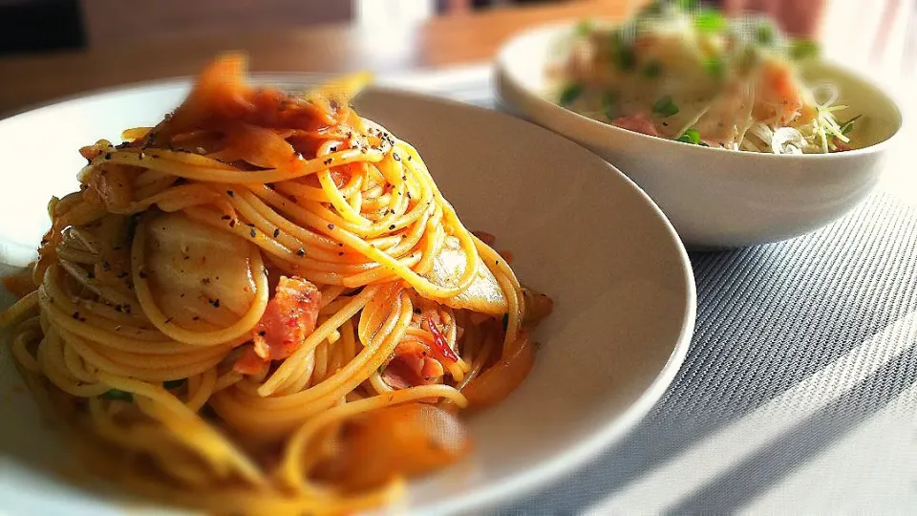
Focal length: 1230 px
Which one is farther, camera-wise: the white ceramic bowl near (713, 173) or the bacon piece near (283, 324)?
The white ceramic bowl
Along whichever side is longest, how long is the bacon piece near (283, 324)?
2.9cm
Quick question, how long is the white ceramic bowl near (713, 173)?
12.1cm
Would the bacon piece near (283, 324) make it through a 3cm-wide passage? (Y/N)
Y
